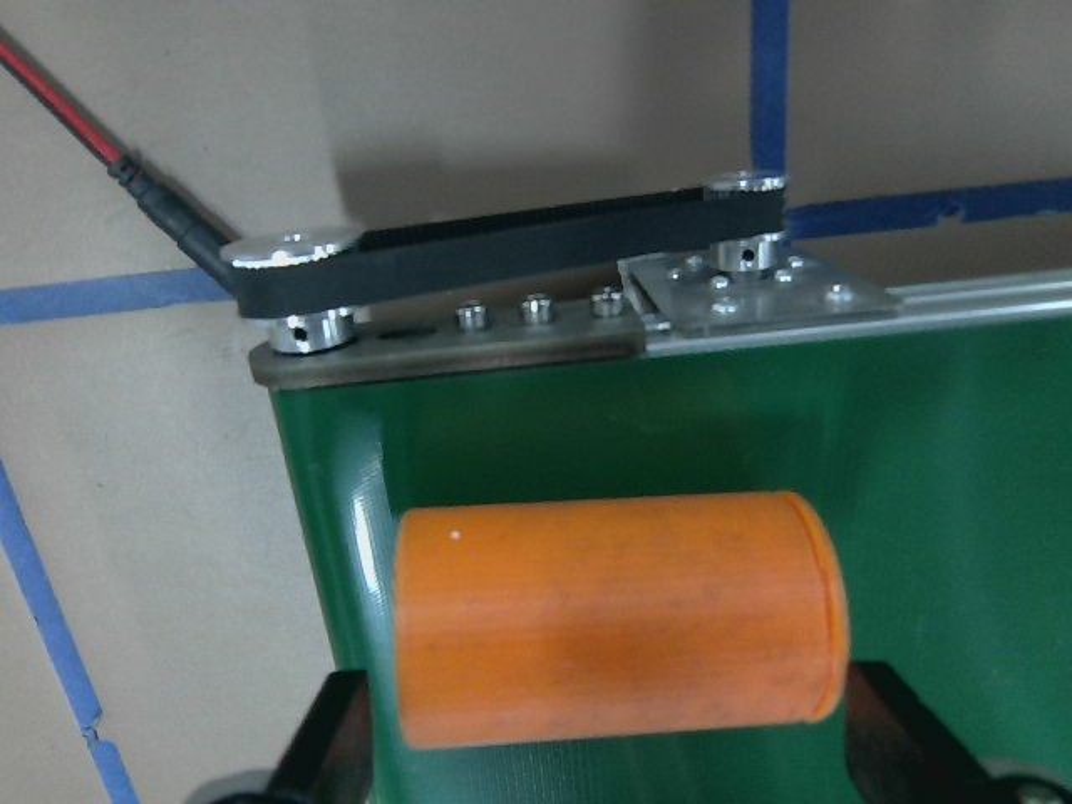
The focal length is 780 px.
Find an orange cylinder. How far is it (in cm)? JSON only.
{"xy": [597, 618], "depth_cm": 14.7}
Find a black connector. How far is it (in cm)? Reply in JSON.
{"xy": [195, 235], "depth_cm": 20.7}
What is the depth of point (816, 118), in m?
0.211
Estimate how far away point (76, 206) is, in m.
0.208
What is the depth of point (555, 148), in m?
0.209
